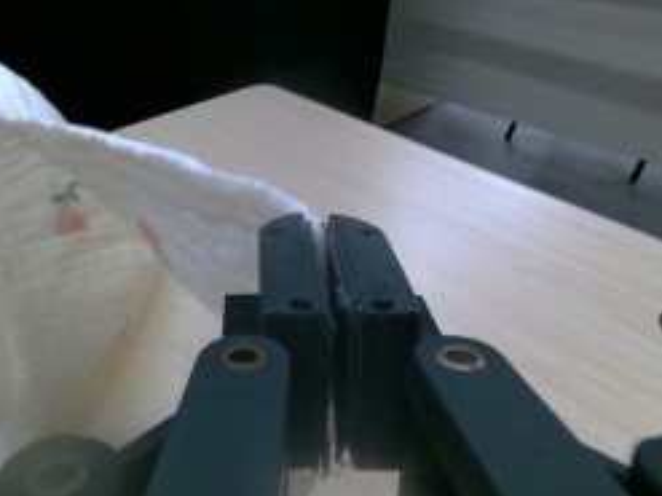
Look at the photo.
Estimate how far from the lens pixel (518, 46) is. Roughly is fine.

approximately 151 centimeters

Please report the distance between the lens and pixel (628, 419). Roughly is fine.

approximately 34 centimeters

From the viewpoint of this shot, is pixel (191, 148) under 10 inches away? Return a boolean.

false

